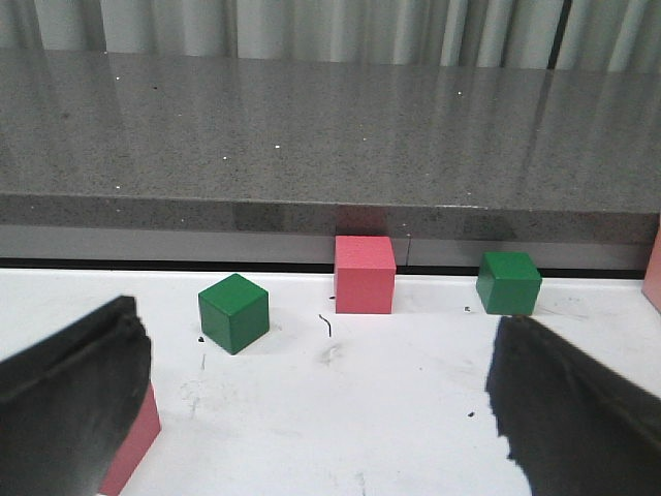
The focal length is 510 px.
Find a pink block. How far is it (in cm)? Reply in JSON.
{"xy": [366, 268], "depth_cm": 50.0}
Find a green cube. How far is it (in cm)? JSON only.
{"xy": [234, 304], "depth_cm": 46.4}
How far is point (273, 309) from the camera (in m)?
0.531
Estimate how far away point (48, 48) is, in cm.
106.0
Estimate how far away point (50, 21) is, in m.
1.036
